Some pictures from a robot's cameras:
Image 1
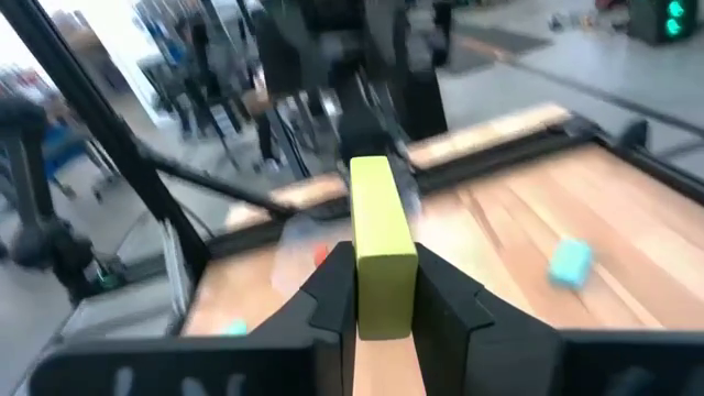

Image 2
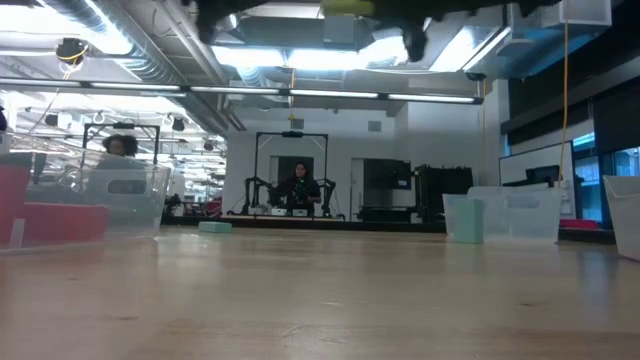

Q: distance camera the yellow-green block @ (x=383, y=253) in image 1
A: Roughly 8 cm.
